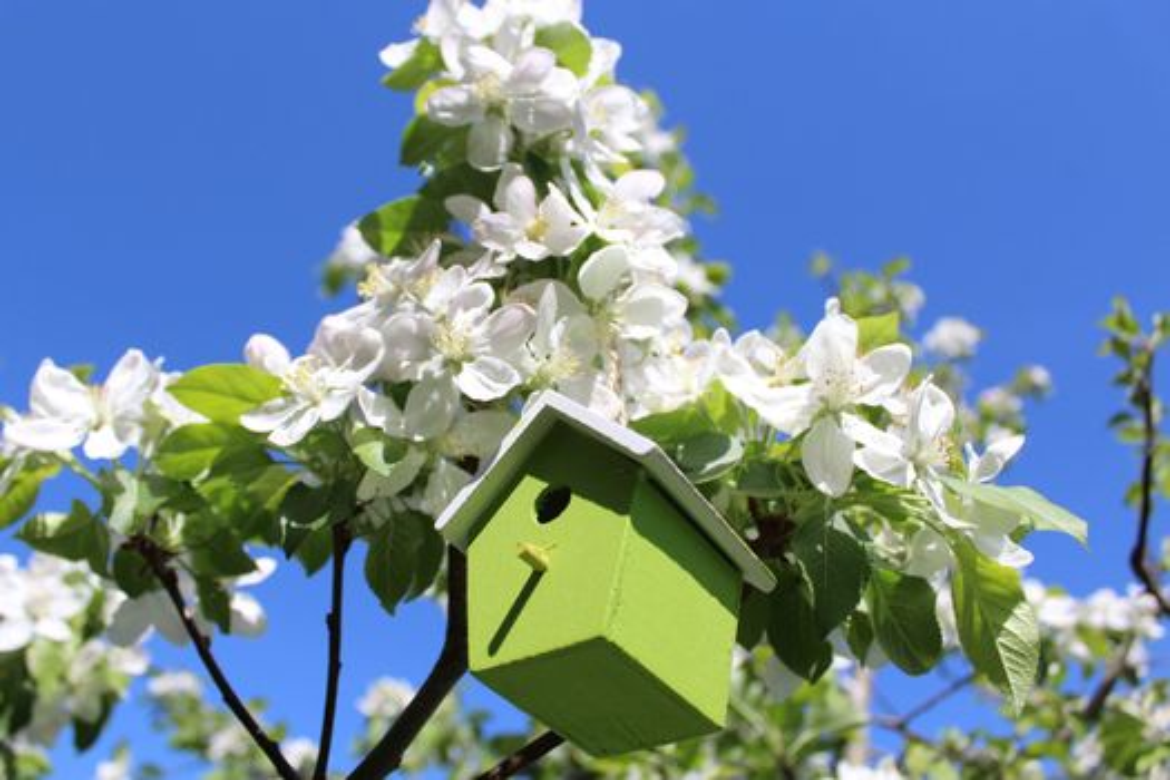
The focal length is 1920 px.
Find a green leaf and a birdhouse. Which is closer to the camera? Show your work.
Green leaf: pixel (995, 622), depth ≈ 51.5 cm
Birdhouse: pixel (600, 585), depth ≈ 45.7 cm
Depths: 45.7 < 51.5
Answer: birdhouse
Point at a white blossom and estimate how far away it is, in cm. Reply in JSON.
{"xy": [834, 397], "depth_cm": 51.3}
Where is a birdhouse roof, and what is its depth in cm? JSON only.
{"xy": [616, 440], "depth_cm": 47.0}
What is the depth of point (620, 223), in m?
0.587
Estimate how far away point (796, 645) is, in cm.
53.2
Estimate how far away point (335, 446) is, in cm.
55.1
